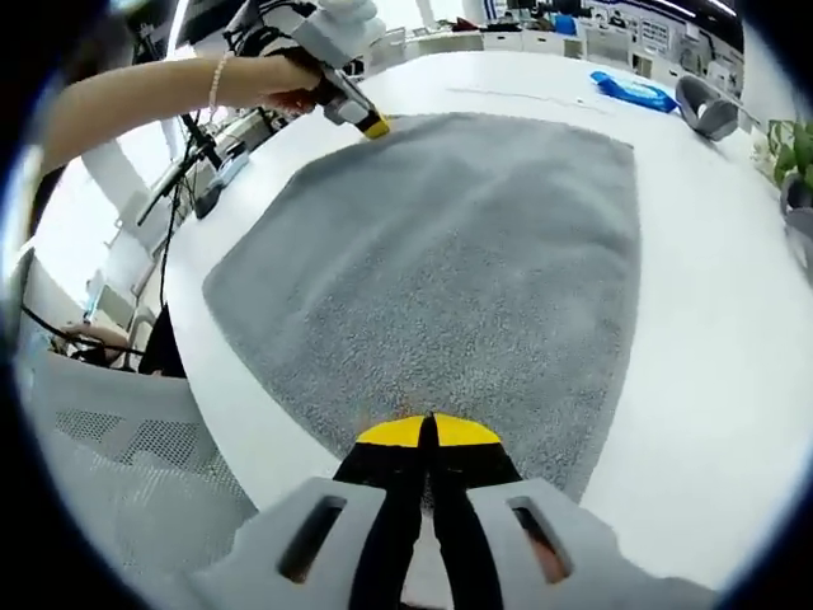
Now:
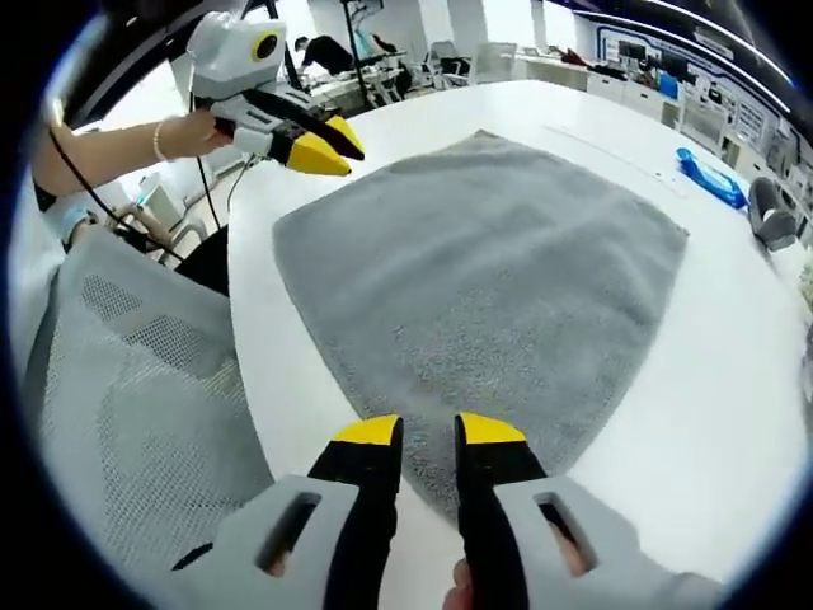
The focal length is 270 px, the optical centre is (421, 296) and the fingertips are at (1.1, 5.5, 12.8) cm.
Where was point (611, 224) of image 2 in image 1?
[550, 159]
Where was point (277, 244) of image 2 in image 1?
[210, 302]
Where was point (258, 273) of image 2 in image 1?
[204, 341]
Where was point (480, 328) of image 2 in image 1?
[443, 320]
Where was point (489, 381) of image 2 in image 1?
[473, 379]
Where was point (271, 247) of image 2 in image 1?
[206, 307]
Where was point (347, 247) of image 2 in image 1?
[276, 279]
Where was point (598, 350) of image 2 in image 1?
[586, 295]
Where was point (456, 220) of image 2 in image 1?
[383, 209]
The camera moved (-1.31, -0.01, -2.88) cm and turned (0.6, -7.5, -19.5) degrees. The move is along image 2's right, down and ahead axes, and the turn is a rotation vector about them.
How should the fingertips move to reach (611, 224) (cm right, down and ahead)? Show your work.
In image 1: (550, 159)
Lens distortion: too large to triangulate
Estimated depth ~ 21.3 cm
Right of the camera ~ 19.0 cm
Down from the camera ~ -7.2 cm
From the fingertips = (right, down, depth) - fingertips = (19.0, -7.2, 21.3) - (1.1, 5.5, 12.8) = (17.9, -12.7, 8.5) cm
Would the fingertips close on that exact spot? no
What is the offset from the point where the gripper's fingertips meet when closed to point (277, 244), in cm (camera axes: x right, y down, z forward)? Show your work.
In image 1: (210, 302)
Lens distortion: too large to triangulate
Estimated depth ~ 27.5 cm
Right of the camera ~ -16.6 cm
Down from the camera ~ -6.0 cm
From the fingertips = (right, down, depth) - fingertips = (-16.6, -6.0, 27.5) - (1.1, 5.5, 12.8) = (-17.7, -11.5, 14.7) cm
Would the fingertips close on that exact spot? no
